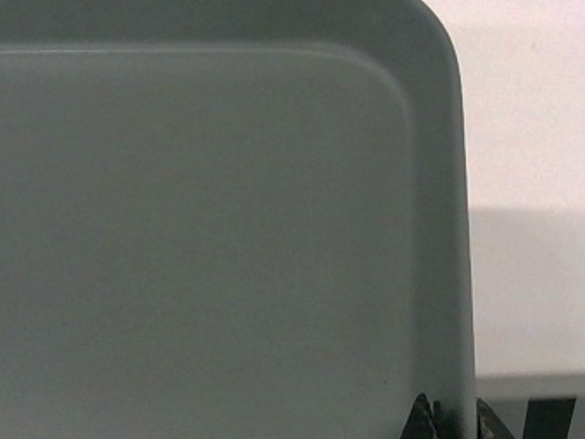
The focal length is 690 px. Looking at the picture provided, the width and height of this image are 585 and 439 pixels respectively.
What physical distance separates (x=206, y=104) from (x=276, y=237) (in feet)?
0.123

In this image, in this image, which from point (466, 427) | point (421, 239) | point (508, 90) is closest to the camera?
point (466, 427)

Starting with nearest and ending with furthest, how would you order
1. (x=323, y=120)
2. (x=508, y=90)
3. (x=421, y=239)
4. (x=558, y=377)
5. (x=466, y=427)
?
(x=466, y=427), (x=421, y=239), (x=323, y=120), (x=558, y=377), (x=508, y=90)

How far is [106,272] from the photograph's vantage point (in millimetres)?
129

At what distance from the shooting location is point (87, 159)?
0.478ft

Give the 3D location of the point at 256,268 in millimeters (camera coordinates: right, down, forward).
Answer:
(-6, 9, 126)

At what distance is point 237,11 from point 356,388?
85mm

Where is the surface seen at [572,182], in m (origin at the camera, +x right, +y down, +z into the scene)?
(0.100, -0.014, 0.237)

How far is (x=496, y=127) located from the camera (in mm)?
258

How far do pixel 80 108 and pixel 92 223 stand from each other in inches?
1.23

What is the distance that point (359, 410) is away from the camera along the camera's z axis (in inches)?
4.26

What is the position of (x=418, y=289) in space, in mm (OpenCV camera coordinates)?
(22, 12, 118)

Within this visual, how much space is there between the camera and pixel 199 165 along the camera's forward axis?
5.58 inches

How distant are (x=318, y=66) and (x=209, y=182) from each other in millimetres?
36

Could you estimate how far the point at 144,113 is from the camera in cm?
15.1

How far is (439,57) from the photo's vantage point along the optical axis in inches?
4.89

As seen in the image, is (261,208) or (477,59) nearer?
(261,208)

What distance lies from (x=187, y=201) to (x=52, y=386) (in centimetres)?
4.1

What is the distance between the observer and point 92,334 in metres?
0.121

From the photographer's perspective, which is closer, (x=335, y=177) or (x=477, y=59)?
(x=335, y=177)

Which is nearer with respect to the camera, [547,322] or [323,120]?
[323,120]

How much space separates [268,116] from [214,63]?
0.020 metres

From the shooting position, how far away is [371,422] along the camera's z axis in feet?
0.350
